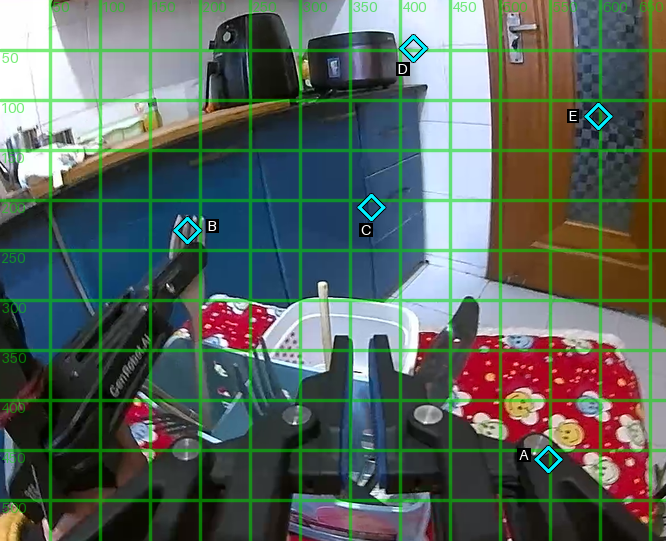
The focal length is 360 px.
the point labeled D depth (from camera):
114.7 cm
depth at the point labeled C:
117.6 cm
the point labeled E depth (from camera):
83.4 cm
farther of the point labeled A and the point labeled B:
The point labeled B
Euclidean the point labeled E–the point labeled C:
84.8 cm
